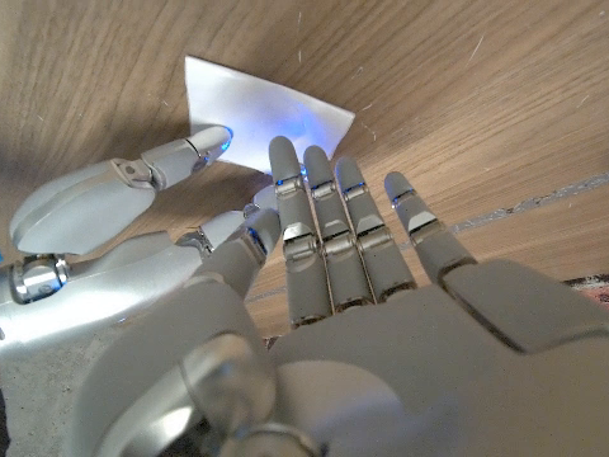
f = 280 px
The point at [590, 170] is at a depth of 23 centimeters.
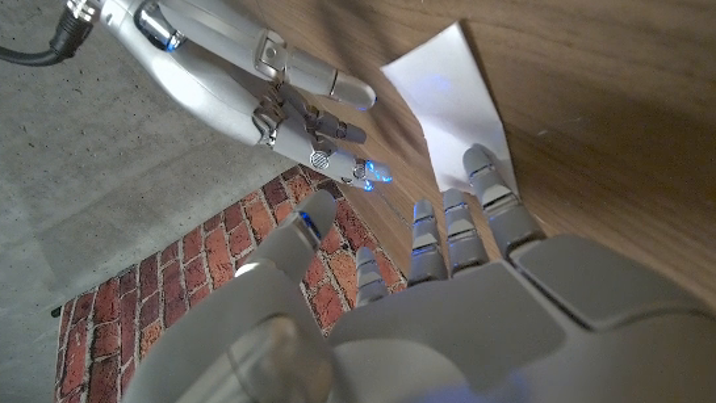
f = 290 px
The point at [154, 190] is at a depth of 84 centimeters.
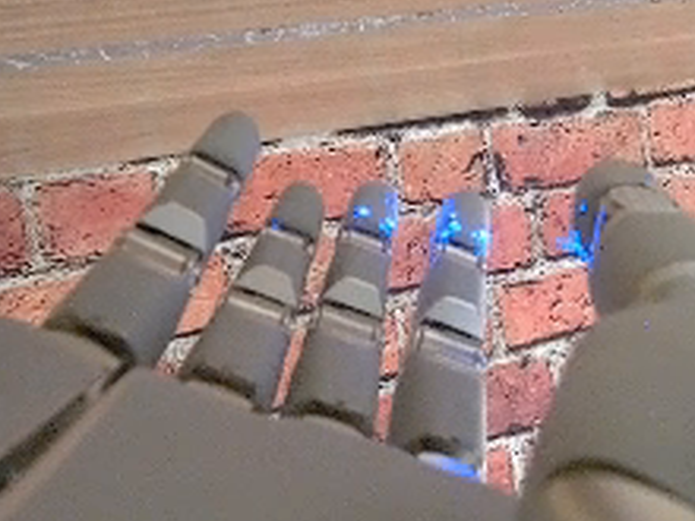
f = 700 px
The point at [579, 146] is at a depth of 68 centimeters.
